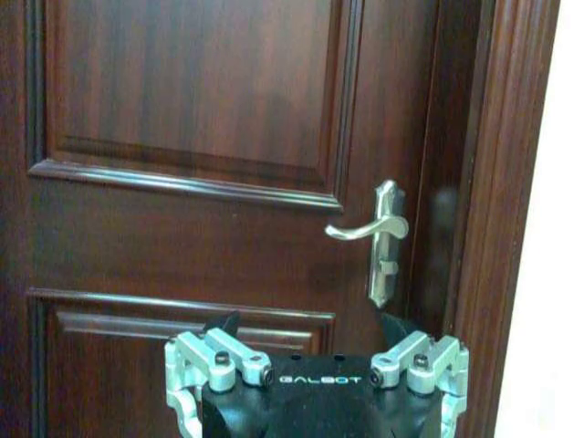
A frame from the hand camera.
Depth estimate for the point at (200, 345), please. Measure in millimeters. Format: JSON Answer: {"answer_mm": 143}
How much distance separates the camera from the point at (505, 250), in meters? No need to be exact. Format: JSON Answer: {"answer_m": 0.34}
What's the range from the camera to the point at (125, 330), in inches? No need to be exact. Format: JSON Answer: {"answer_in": 17}
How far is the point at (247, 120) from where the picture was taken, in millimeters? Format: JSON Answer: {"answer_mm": 422}
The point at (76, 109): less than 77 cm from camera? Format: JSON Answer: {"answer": true}
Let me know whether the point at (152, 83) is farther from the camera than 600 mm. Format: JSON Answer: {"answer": false}
